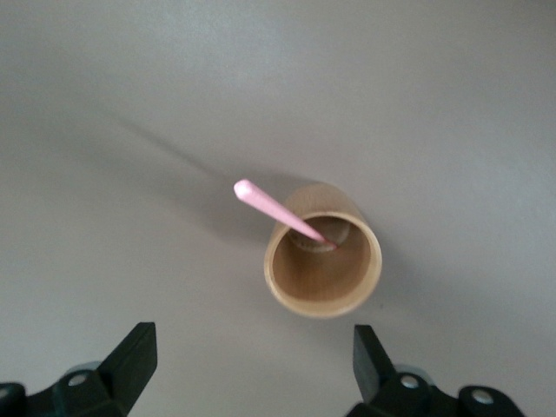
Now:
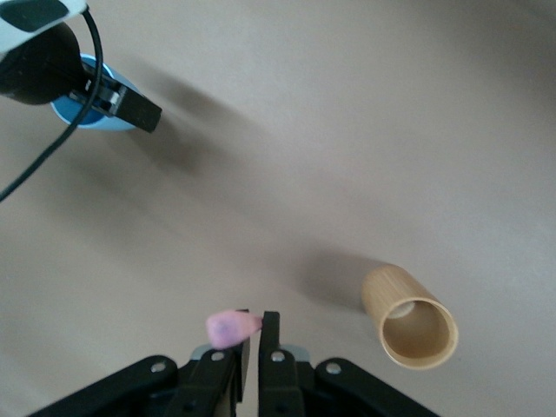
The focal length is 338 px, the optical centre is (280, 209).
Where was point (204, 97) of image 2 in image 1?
out of view
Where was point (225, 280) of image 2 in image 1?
[75, 227]
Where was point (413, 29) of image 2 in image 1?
out of view
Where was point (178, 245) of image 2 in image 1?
[8, 187]
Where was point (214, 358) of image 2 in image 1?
on the gripper
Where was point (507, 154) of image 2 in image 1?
[428, 18]
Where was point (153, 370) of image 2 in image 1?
on the gripper
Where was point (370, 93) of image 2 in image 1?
out of view
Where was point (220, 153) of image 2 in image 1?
[33, 55]
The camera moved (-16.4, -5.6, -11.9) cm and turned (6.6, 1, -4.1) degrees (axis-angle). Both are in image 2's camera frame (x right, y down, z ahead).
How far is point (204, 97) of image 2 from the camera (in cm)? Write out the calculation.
Match in image 1: out of view, so can't triangulate
Estimated depth ≈ 46.4 cm
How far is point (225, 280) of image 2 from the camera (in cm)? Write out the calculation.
Match in image 1: (75, 227)
Lens distortion: small
With the camera's turn undone = (75, 227) rotated by (-6.6, -1, 4.1) degrees = (62, 251)
Disparity in x = 62 − 225 = -163 px
Pixels from centre = 62 − 280 = -218 px
Depth = (focal length × move right − pixels from centre × move ahead) ÷ disparity = (338 × (-16.4) − (-218) × (-11.9)) ÷ (-163) = (-5543.2 − 2594.2) ÷ (-163) = -8137.4 ÷ (-163) = 49.9 cm
